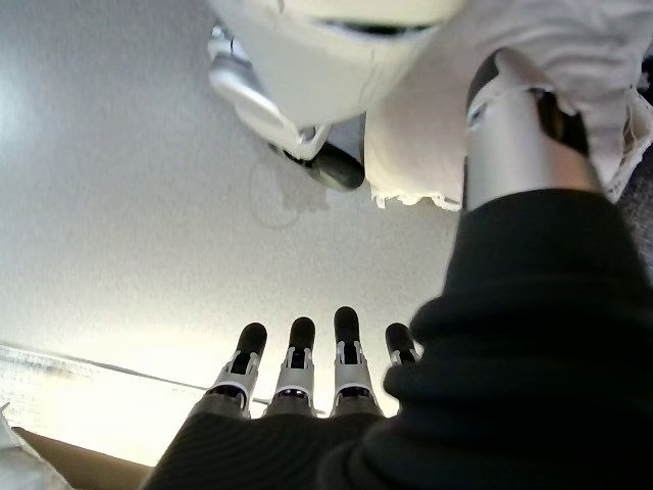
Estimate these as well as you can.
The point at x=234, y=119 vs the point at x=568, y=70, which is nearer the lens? The point at x=568, y=70, it seems.
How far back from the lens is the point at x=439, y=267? Depth: 0.621 metres.
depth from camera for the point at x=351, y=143 Close to 0.562 metres.
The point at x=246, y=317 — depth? 0.627 metres from the camera.
